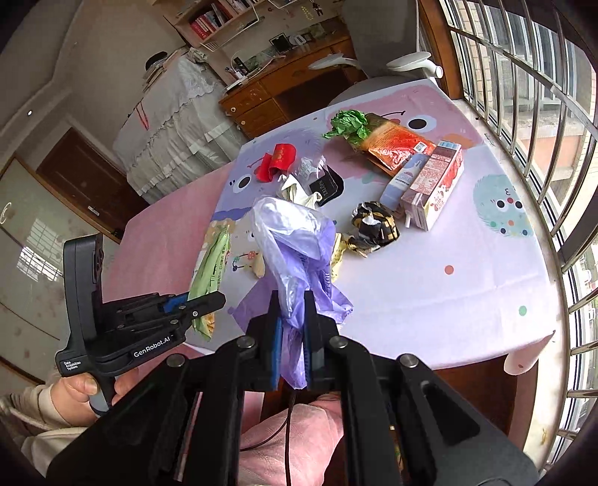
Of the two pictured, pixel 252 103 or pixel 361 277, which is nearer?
pixel 361 277

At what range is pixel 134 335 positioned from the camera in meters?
0.12

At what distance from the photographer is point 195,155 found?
5.772 feet

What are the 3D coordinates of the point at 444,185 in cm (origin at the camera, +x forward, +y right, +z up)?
(25.5, 19.8, 6.4)

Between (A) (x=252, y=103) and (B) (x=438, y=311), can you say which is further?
(A) (x=252, y=103)

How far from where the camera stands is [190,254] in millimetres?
845

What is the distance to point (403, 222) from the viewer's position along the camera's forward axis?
0.997 feet

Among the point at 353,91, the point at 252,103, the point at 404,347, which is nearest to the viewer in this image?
the point at 404,347

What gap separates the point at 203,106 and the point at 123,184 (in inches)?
107.24

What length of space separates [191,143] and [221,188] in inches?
38.80

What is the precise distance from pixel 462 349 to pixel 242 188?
23.07 inches

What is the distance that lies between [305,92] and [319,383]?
159.4cm

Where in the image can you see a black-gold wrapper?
(374,224)

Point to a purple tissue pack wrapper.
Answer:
(295, 247)

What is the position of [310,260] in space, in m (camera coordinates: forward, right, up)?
(0.133, 0.009, -0.015)

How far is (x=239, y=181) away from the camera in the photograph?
24.89 inches

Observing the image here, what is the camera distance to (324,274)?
13.2 cm

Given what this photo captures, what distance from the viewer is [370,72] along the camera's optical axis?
97.9 centimetres

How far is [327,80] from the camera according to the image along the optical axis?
3.954 feet
